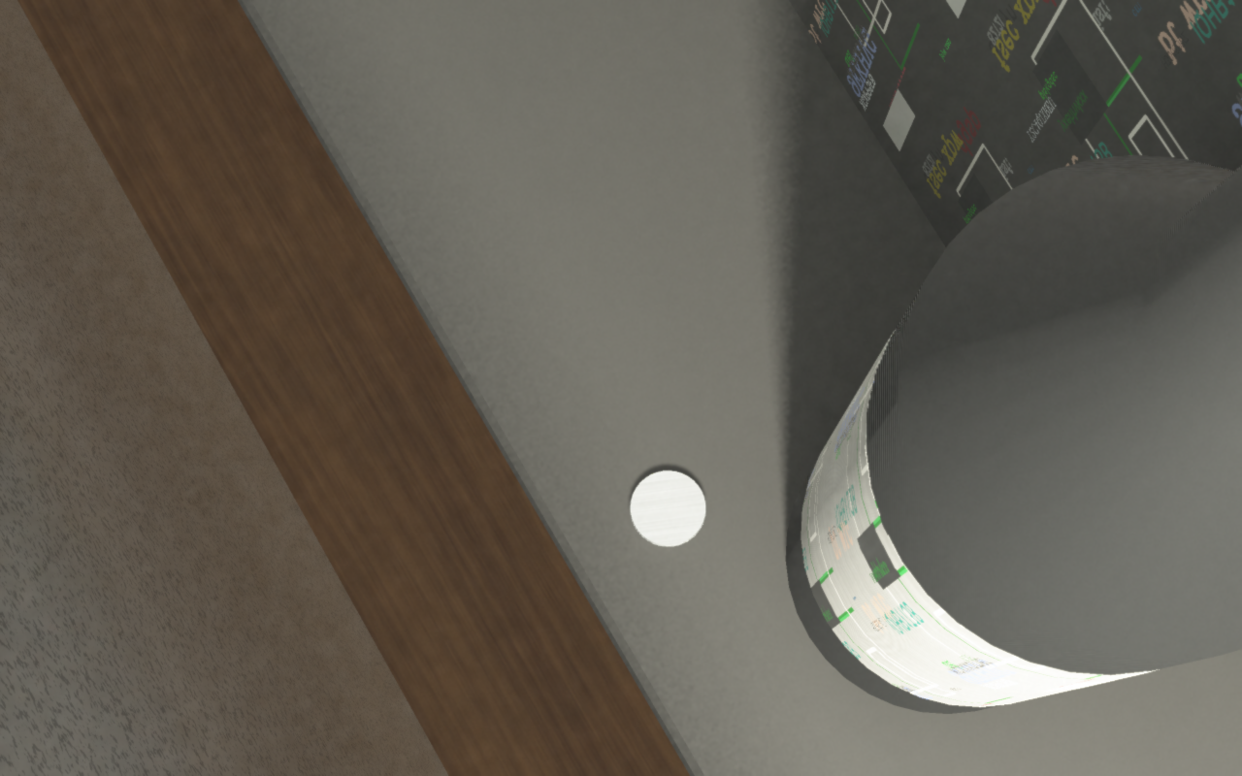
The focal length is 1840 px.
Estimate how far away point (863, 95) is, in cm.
46.8
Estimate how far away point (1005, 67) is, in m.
0.374
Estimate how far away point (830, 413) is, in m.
0.461
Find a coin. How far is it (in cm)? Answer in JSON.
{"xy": [668, 508], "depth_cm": 45.3}
